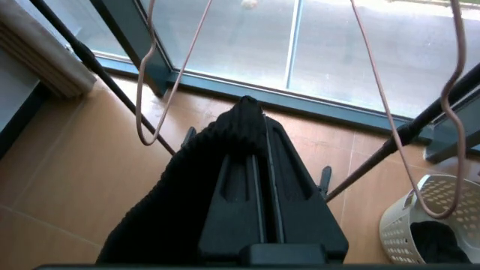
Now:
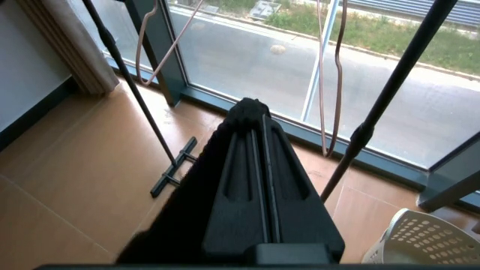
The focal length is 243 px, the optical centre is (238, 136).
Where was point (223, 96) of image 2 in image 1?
[211, 77]
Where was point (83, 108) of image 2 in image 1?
[64, 114]
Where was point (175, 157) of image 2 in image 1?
[177, 151]
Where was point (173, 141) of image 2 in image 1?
[170, 134]
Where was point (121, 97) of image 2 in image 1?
[102, 96]
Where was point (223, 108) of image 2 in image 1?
[214, 90]
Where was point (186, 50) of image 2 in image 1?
[162, 31]
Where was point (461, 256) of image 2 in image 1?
[475, 205]
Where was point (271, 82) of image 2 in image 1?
[264, 56]
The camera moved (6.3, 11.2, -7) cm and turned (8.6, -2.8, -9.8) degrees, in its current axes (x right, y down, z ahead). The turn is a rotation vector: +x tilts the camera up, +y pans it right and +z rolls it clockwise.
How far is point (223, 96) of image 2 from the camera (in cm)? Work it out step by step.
Match in image 1: (211, 77)
Lens distortion: small
Without the rotation = (211, 77) rotated by (-8.6, 2.8, 9.8) degrees = (231, 112)
Disparity in y = 112 - 96 = 16 px
Pixels from centre = 112 - 136 = -24 px
Depth = (focal length * move down - pixels from centre * move ahead) / disparity = (243 * 11.2 - (-24) * (-7)) / 16 = (2721.6 - 168) / 16 = 2553.6 / 16 = 159.6 cm
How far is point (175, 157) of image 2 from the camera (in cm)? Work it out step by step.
Match in image 1: (177, 151)
Lens distortion: small
Without the rotation = (177, 151) rotated by (-8.6, 2.8, 9.8) degrees = (184, 178)
Disparity in y = 178 - 157 = 21 px
Pixels from centre = 178 - 136 = 42 px
Depth = (focal length * move down - pixels from centre * move ahead) / disparity = (243 * 11.2 - 42 * (-7)) / 21 = (2721.6 - (-294)) / 21 = 3015.6 / 21 = 143.6 cm
